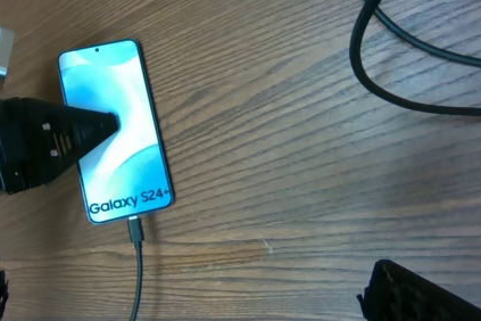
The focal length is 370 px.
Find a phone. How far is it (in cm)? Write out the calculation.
Pixel: (105, 82)
Endpoints: (98, 44), (132, 215)
Apparent size = sqrt((132 - 98)**2 + (215 - 44)**2) = 174 px
Actual size ~ 16.1 cm
Distance = focal length * actual size / apparent size = 370 * 16.1 / 174 = 34.2 cm
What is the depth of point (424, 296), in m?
0.075
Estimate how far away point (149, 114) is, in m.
0.335
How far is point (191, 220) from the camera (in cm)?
32.5
